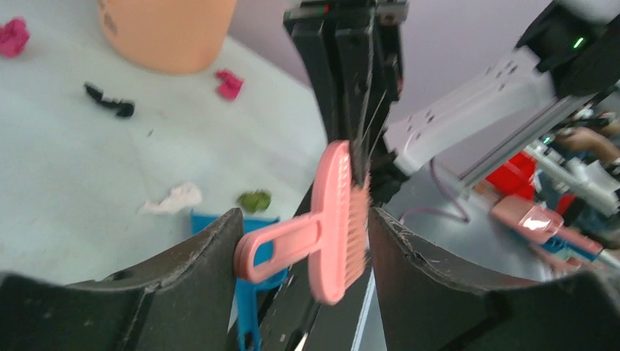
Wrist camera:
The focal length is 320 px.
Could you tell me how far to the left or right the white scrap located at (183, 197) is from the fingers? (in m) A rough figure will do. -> 0.17m to the left.
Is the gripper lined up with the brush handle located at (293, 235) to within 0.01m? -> No.
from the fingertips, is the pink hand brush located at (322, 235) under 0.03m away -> No.
